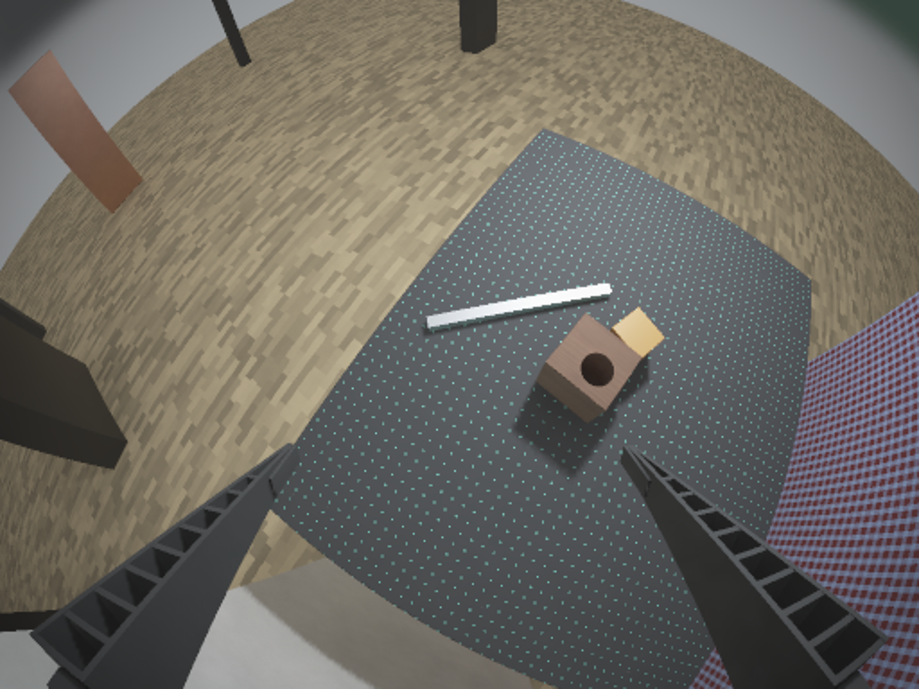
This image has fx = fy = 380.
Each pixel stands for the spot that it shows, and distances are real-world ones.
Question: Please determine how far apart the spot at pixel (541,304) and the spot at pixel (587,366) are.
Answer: 9 cm.

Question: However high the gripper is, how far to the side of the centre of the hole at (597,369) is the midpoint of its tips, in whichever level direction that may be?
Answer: 16 cm.

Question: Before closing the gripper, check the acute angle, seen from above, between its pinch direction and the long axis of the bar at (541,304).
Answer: 12°.

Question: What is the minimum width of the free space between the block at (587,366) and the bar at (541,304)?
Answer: 4 cm.

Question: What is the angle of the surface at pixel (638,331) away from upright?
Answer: 90°.

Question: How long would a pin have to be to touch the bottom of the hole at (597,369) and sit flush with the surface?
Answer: 5 cm.

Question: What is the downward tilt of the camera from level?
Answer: 68°.

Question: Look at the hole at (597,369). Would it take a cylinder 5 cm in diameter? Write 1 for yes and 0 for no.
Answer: 0

